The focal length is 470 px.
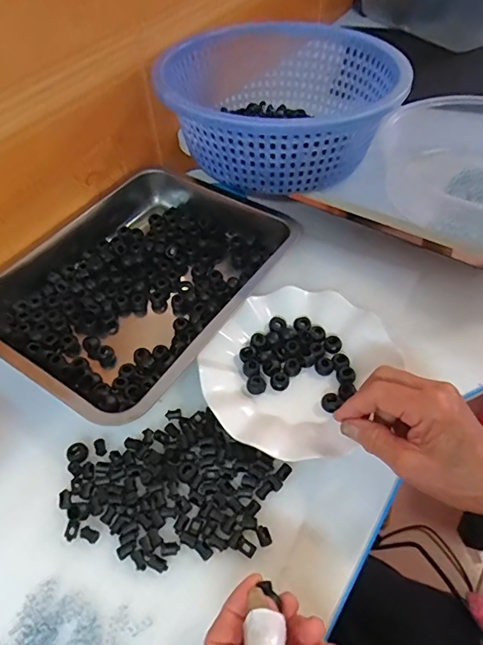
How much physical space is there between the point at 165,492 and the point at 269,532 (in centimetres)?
9.0

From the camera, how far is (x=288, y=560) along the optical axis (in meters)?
0.357

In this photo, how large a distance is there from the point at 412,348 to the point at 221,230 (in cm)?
26.6

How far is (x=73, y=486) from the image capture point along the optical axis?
1.278 ft

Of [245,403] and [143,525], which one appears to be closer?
[143,525]

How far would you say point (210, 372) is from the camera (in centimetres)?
43.8

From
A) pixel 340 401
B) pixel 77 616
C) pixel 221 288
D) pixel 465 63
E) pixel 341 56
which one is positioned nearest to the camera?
pixel 77 616

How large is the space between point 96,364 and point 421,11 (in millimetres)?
886

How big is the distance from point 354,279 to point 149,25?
0.373m

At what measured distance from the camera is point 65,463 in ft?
1.319

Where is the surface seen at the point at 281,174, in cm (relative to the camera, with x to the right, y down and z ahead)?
(4.3, -15.7, 49.3)

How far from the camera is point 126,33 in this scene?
50.5 centimetres

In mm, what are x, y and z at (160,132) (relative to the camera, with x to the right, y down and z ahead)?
(-110, -255, 627)

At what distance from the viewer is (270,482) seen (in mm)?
386

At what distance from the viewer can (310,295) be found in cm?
49.5

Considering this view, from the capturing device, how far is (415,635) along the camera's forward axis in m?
0.404

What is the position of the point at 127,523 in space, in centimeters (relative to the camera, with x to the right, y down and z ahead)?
(-9.1, 15.9, 37.0)

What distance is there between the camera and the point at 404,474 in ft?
1.072

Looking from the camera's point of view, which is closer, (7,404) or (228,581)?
(228,581)

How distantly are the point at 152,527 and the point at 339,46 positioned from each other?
60.2 cm

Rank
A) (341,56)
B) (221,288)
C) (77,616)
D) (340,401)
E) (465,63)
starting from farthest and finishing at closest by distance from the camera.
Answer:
(465,63)
(341,56)
(221,288)
(340,401)
(77,616)

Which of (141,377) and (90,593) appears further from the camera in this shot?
(141,377)

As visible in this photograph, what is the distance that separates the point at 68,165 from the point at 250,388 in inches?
12.60
